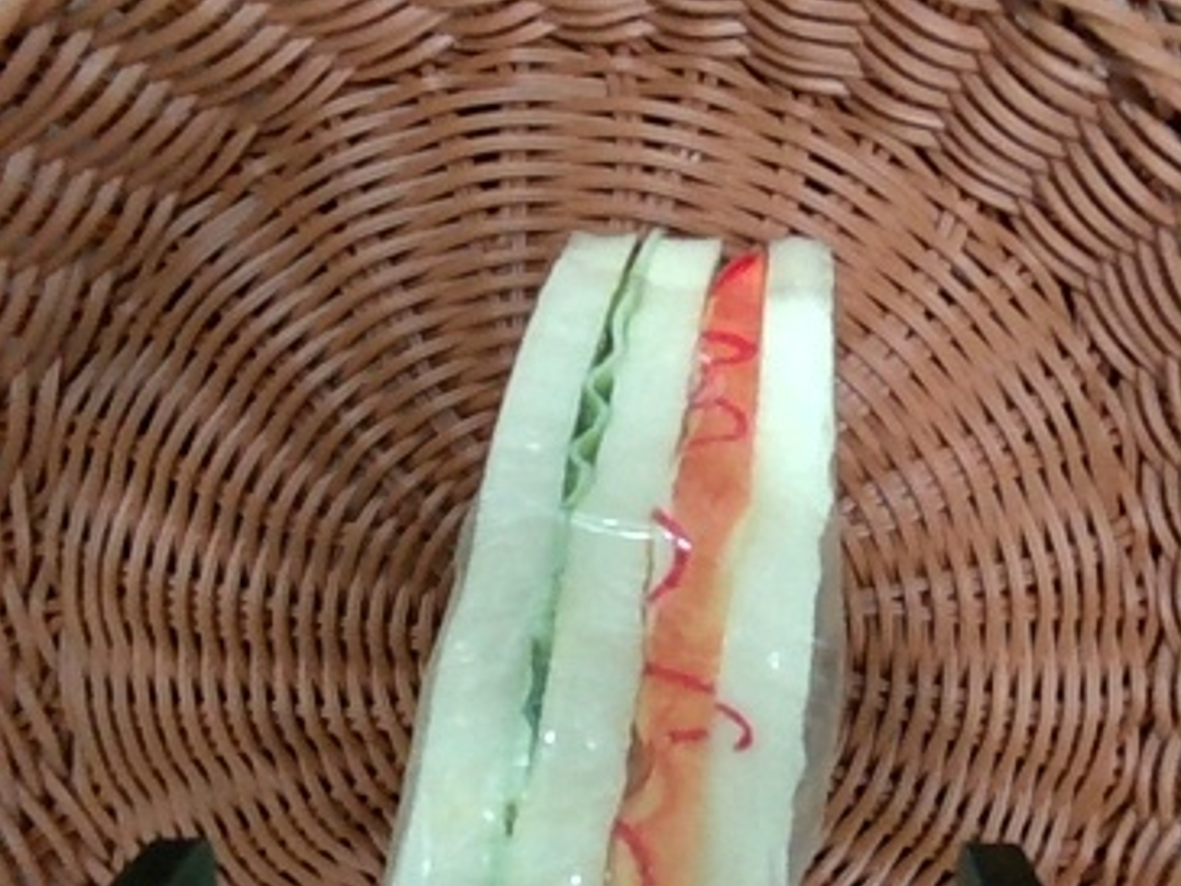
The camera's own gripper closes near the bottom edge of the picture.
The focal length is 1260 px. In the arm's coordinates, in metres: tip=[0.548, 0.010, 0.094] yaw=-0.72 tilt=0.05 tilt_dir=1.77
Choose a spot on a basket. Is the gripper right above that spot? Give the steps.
Basket: pixel (134, 413)
Going straight down, the gripper lands at: (596, 861)
Gap right in the image ≈ -0.098 m
Gap up in the image ≈ 0.051 m
Image right, in the arm's axes = (cos(yaw), sin(yaw)) = (cos(-0.72), sin(-0.72)) = (0.752, -0.659)
Image up, in the arm's axes = (-sin(yaw), cos(yaw)) = (0.659, 0.752)
Move = gap right * image right + gap up * image up = -0.098 * (0.752, -0.659) + 0.051 * (0.659, 0.752) = (-0.040, 0.103) m
Target = tip + move = (0.548, 0.010) + (-0.040, 0.103) = (0.508, 0.113) m
Length of the move = sqrt((-0.040)^2 + 0.103^2) = 0.110 m
Lined up (within 0.02 m)? 0.110 >= 0.02, so no
